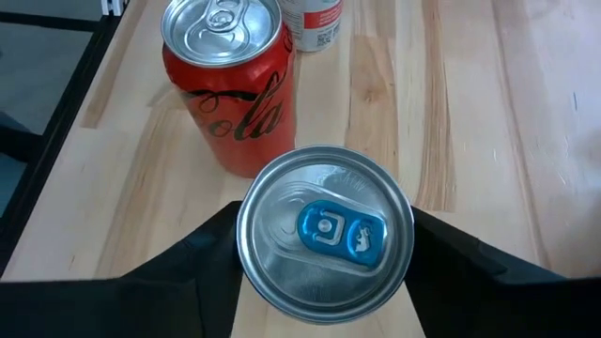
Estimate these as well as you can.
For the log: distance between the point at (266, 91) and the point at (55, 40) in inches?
Around 74.4 inches

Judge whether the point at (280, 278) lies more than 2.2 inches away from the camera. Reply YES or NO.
YES

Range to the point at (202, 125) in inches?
Around 6.6 inches

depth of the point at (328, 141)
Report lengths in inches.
Around 9.8 inches

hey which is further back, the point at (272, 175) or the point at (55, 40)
The point at (55, 40)

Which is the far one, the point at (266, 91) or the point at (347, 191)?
The point at (266, 91)

